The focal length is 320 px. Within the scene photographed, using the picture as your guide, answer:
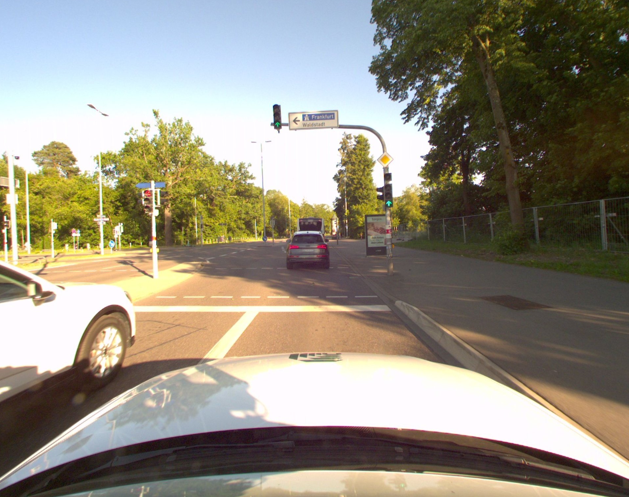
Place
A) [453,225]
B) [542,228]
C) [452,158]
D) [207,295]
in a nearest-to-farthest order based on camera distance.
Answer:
1. [207,295]
2. [542,228]
3. [452,158]
4. [453,225]

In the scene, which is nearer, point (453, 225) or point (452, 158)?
point (452, 158)

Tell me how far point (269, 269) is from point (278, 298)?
6297 mm

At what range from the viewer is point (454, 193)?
30.7 metres

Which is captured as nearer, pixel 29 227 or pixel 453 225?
pixel 453 225

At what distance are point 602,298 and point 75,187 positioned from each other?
76066 millimetres

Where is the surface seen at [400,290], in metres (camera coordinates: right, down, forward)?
(2.21, 1.06, 8.30)

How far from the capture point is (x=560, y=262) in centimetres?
950

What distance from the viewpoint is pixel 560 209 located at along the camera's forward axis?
14183mm

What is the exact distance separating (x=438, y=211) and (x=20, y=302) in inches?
1254

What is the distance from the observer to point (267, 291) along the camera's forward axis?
872 centimetres

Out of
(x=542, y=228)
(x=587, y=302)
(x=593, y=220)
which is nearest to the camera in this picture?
(x=587, y=302)

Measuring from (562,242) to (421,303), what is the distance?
11.9 m

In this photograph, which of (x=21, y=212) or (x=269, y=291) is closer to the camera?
(x=269, y=291)

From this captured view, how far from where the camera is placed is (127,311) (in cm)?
365

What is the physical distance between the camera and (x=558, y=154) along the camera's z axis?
14.6m

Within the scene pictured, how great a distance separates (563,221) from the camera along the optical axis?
14438 millimetres

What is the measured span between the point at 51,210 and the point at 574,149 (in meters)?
60.4

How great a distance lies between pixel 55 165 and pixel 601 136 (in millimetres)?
96829

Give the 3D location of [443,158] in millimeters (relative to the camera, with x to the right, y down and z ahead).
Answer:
(10219, -7062, 25202)

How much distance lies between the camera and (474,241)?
20789mm

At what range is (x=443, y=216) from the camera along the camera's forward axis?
28805mm

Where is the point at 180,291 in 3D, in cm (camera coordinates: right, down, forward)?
(-369, 113, 878)
